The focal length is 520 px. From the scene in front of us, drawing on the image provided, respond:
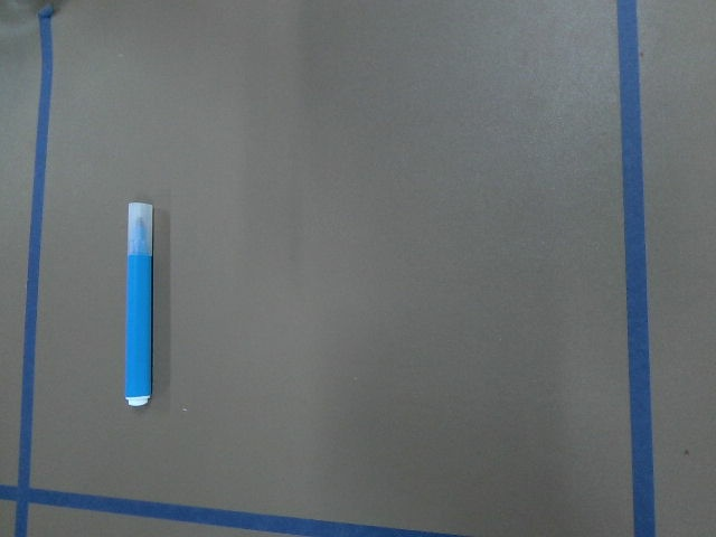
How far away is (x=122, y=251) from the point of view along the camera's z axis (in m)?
0.360

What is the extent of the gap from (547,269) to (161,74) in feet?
0.957

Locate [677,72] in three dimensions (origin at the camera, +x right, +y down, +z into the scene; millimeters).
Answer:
(175, -107, 281)

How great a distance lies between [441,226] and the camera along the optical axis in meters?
0.306

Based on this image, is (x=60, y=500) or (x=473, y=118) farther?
(x=60, y=500)

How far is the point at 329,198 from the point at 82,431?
0.233 m

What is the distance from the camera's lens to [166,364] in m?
0.343

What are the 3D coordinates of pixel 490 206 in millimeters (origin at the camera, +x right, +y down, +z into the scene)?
(77, -35, 300)

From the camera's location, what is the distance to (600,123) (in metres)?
0.289

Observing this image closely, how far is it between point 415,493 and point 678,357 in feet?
0.524

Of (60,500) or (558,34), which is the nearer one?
(558,34)

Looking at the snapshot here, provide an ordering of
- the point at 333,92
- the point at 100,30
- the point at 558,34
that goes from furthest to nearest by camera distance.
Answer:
the point at 100,30 → the point at 333,92 → the point at 558,34

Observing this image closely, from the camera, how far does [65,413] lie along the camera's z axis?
358 mm

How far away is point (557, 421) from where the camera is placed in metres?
0.280

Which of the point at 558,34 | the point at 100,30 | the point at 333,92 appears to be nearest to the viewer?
the point at 558,34

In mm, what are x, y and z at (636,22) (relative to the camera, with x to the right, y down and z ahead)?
(156, -137, 289)

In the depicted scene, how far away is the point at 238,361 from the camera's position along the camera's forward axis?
0.330 m

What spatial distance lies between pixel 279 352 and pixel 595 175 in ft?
0.699

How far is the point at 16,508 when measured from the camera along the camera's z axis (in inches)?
14.21

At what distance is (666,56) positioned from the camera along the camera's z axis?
0.284 meters

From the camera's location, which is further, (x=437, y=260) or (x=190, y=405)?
(x=190, y=405)

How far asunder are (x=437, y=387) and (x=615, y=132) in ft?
0.572

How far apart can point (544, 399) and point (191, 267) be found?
0.233m
